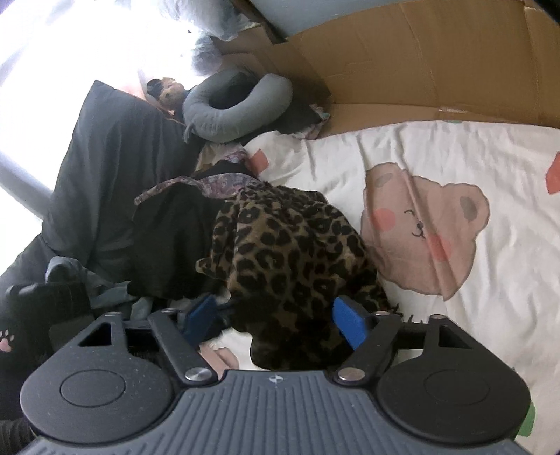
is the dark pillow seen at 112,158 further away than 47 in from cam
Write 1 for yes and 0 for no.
0
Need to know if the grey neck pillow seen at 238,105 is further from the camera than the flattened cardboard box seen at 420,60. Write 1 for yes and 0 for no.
1
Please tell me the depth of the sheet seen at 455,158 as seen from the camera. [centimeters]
Maybe 29.9 cm.
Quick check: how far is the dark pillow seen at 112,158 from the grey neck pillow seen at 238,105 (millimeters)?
It comes to 358 mm.
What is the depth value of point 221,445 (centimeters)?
Point 221,445 sits about 3.4 cm away.
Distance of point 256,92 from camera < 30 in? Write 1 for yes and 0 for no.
1
